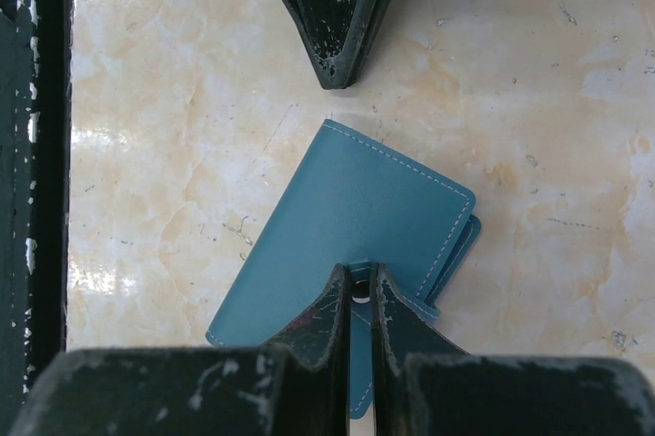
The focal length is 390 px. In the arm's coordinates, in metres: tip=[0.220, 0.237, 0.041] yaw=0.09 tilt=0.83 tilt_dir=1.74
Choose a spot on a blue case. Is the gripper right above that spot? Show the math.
Blue case: pixel (370, 209)
Going straight down, the gripper lands at: (371, 263)
Gap right in the image: about 0.002 m
Gap up in the image: about 0.025 m
Image right, in the arm's axes = (cos(yaw), sin(yaw)) = (cos(0.09), sin(0.09)) = (0.996, 0.090)
Image up, in the arm's axes = (-sin(yaw), cos(yaw)) = (-0.090, 0.996)
Move = gap right * image right + gap up * image up = 0.002 * (0.996, 0.090) + 0.025 * (-0.090, 0.996) = (0.000, 0.025) m
Target = tip + move = (0.220, 0.237) + (0.000, 0.025) = (0.220, 0.262) m
Distance to move = sqrt(0.000^2 + 0.025^2) = 0.025 m
Lined up (within 0.02 m)? 0.025 >= 0.02, so no
